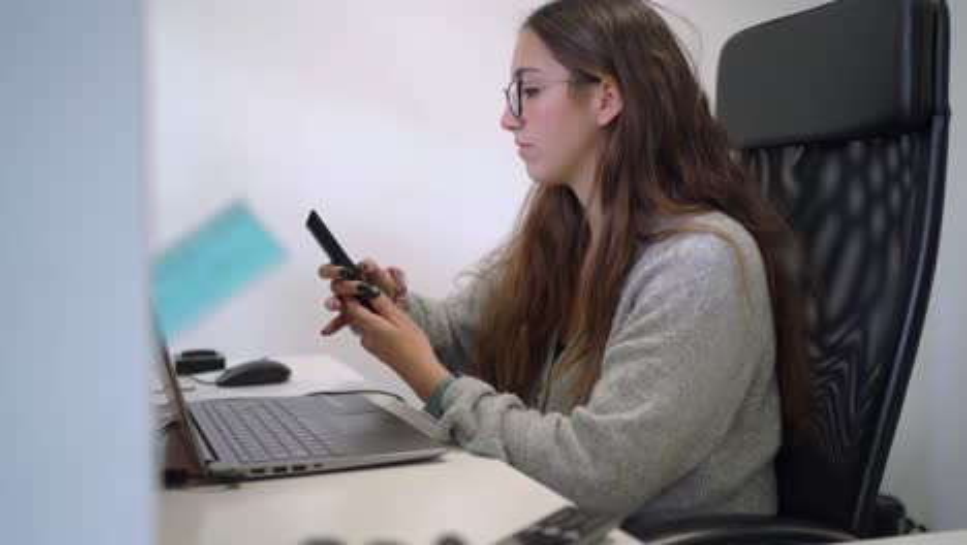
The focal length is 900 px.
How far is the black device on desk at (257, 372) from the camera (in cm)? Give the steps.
Opposite edges: (216, 377), (291, 372)
Actual size ~ 10.8 cm
Size in pixels = sqrt((291 - 216)**2 + (377 - 372)**2) = 75 px
Depth = focal length * actual size / size in pixels = 900 * 10.8 / 75 = 129.6 cm
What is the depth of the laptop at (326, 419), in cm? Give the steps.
Opposite edges: (158, 359), (444, 452)
Actual size ~ 29.0 cm
Size in pixels = sqrt((444 - 158)**2 + (452 - 359)**2) = 301 px
Depth = focal length * actual size / size in pixels = 900 * 29.0 / 301 = 86.7 cm
